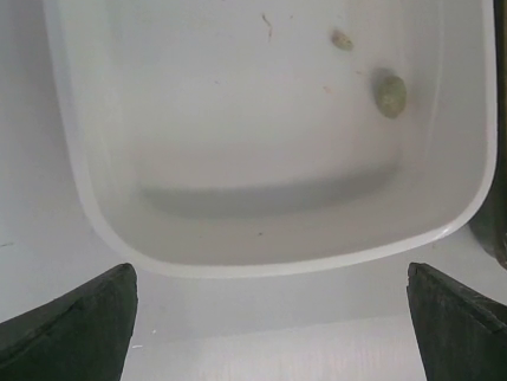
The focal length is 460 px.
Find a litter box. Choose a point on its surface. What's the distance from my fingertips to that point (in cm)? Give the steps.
Where the fingertips would meet: at (270, 275), depth ≈ 14.9 cm
Litter box: at (235, 150), depth ≈ 34.6 cm
Ahead = object depth - fingertip depth = 34.6 - 14.9 = 19.7 cm
Right of the fingertips ≈ -2.9 cm
Down from the fingertips ≈ -6.8 cm
Straight-line distance = √(ahead² + right² + down²) = √(19.7² + (-2.9)² + (-6.8)²) = 21.0 cm
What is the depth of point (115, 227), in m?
0.26
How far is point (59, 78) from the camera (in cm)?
24.1
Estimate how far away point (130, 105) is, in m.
0.32
